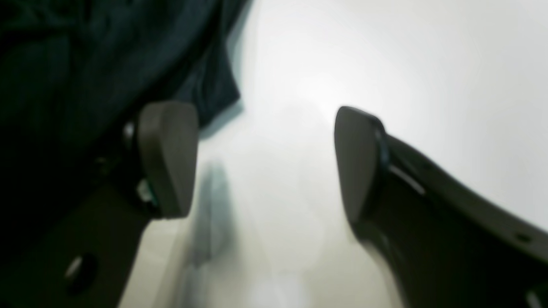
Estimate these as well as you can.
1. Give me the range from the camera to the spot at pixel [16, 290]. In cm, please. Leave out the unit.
4
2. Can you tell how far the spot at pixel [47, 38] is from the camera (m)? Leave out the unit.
0.16
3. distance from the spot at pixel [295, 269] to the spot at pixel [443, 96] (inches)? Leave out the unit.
4
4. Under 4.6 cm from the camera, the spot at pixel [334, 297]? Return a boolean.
False
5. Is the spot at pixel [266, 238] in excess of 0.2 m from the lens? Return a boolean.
False
